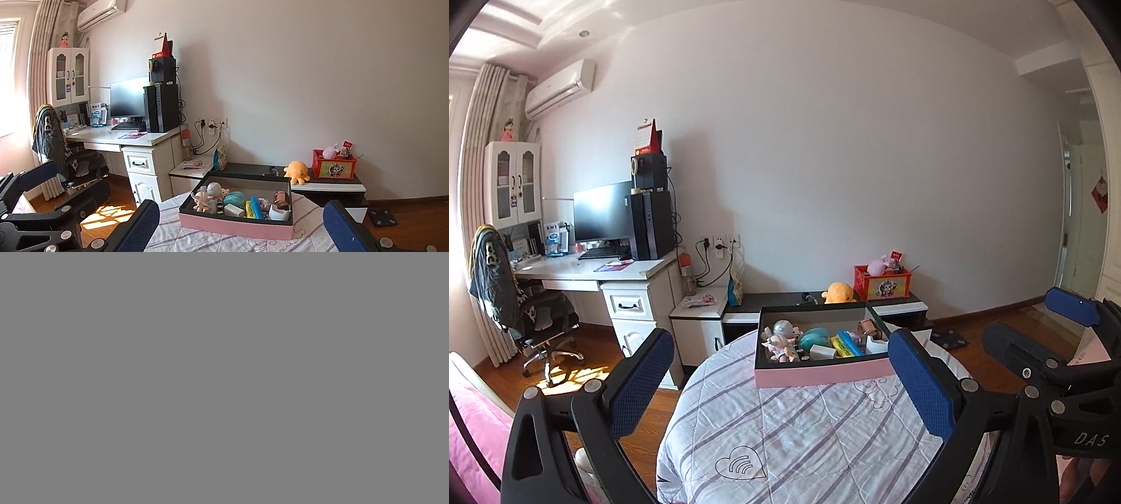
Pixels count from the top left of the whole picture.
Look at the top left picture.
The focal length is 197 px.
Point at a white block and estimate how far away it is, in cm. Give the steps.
Location: (234, 210)
Edge pixels: (223, 208), (244, 213)
Span in pixels = √((244 - 223)² + (213 - 208)²) = 22 px
True span ≈ 5.4 cm
Distance = focal length × true span / span in pixels = 197 × 5.4 / 22 = 48.4 cm
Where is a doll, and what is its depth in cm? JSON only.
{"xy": [202, 199], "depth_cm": 48.8}
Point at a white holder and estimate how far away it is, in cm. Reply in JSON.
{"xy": [279, 212], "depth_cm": 46.9}
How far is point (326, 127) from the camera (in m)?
1.492
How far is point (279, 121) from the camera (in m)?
1.558
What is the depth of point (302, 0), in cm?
123.9
